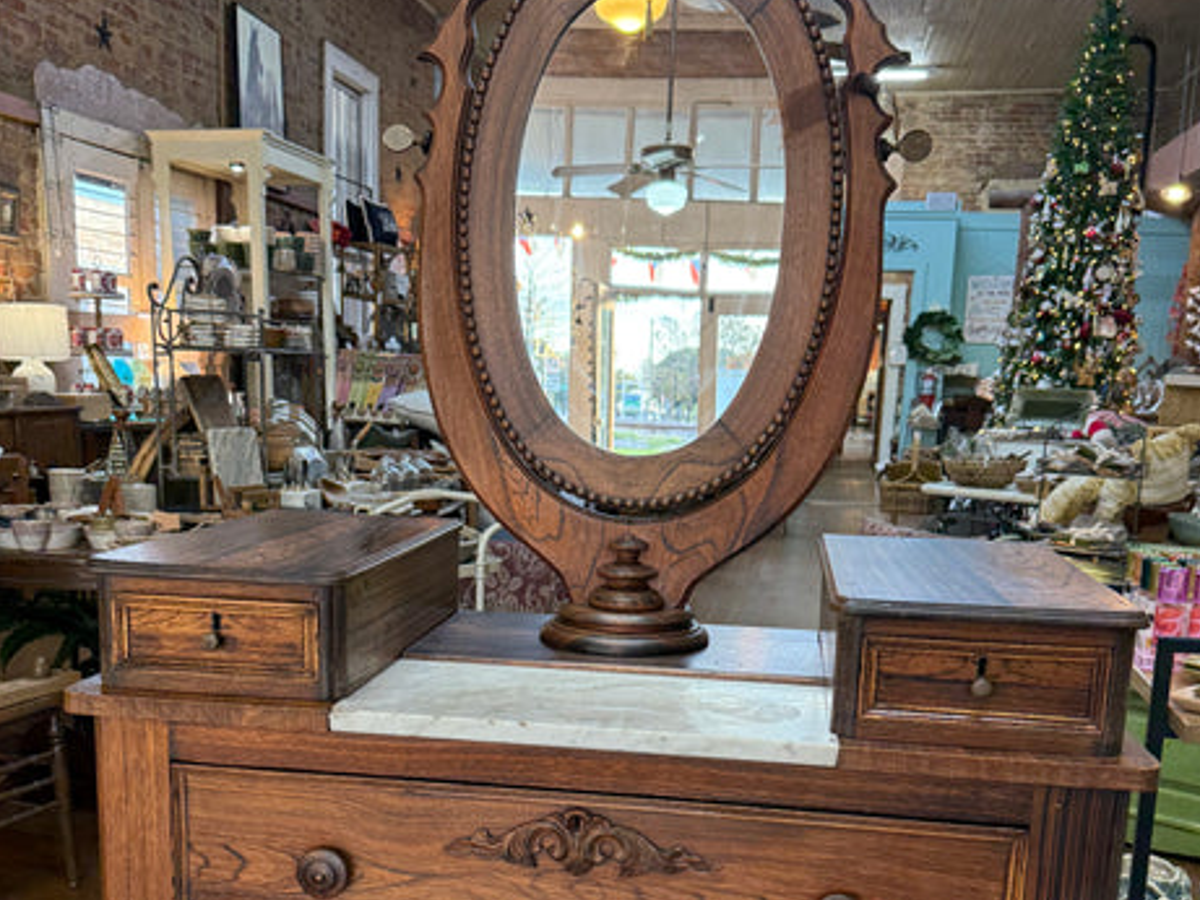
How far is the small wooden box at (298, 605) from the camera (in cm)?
135.3
